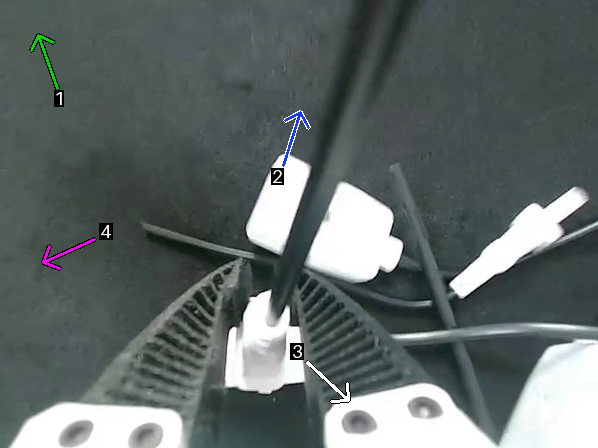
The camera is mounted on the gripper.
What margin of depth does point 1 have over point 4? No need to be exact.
31 mm
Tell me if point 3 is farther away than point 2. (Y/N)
N
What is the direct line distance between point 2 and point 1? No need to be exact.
132 mm
